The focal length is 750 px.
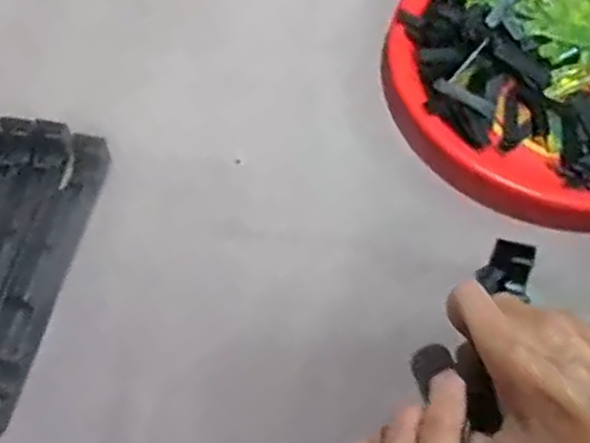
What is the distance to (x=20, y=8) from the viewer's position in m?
0.648

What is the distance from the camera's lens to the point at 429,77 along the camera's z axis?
0.569 meters

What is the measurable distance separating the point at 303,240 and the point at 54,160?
18.4 cm

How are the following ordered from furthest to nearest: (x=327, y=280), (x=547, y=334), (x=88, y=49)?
(x=88, y=49)
(x=327, y=280)
(x=547, y=334)

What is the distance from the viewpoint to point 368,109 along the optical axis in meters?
0.562

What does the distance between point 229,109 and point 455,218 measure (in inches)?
7.32

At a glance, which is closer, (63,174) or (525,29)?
(63,174)

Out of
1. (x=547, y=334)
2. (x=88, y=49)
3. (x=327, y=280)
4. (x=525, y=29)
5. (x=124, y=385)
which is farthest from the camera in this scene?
(x=88, y=49)

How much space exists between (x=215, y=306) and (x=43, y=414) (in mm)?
130

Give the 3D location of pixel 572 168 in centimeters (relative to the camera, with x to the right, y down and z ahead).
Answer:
(19.8, -3.9, 54.5)

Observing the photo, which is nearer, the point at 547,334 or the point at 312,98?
the point at 547,334

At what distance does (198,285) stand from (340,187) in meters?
0.124

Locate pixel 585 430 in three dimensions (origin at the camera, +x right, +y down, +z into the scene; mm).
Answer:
(131, 94, 353)

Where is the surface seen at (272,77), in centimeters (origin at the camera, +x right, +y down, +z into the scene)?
(-1.9, -11.6, 59.4)

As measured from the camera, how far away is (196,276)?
51.9 cm

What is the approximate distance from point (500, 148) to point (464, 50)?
84mm

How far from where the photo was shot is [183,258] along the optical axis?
20.45 inches

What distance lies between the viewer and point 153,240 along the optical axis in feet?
1.696

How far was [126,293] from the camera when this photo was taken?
0.501 metres

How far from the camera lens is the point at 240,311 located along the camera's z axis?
1.696ft

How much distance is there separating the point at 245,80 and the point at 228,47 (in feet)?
0.163

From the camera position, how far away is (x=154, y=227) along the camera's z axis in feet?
1.703

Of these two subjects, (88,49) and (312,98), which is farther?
(88,49)
